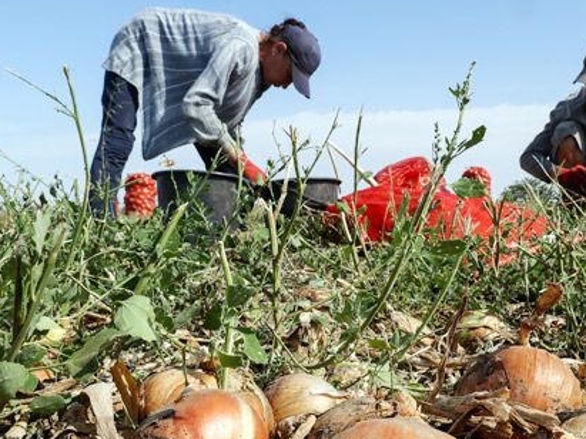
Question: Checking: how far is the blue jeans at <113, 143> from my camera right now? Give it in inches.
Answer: 184.7 inches

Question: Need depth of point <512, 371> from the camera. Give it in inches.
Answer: 70.6 inches

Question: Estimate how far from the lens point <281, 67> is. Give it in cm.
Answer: 484.7 centimetres

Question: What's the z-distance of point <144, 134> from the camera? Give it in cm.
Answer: 472.5 centimetres

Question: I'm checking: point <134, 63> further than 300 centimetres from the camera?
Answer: Yes

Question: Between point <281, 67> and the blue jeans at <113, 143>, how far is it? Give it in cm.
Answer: 87.9 centimetres

